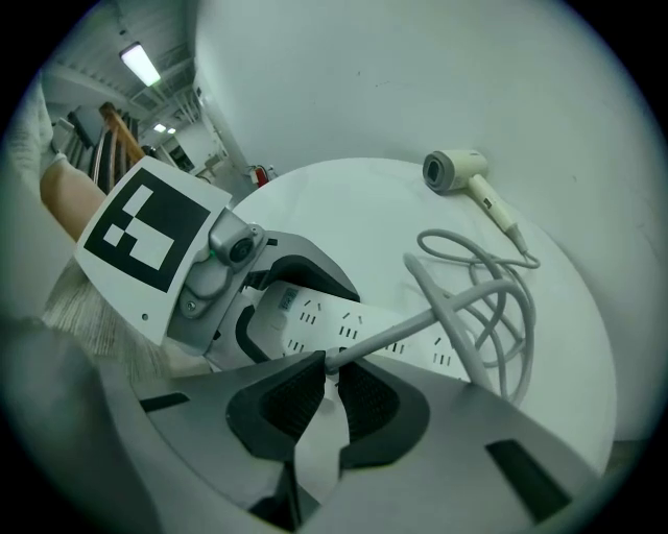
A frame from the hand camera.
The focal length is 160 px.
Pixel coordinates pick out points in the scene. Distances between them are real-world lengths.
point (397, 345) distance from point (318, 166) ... 44 cm
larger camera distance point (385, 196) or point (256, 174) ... point (256, 174)
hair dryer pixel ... (456, 169)
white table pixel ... (346, 198)
